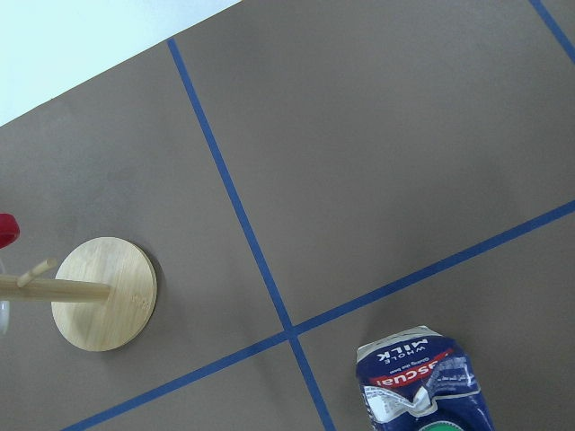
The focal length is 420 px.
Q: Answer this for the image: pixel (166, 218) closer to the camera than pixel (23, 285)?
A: No
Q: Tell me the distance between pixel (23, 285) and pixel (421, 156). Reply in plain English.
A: The direct distance between pixel (23, 285) and pixel (421, 156) works out to 40cm.
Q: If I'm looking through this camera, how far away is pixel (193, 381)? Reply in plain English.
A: The camera's distance to pixel (193, 381) comes out to 45cm.
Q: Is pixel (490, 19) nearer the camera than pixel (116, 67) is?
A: Yes
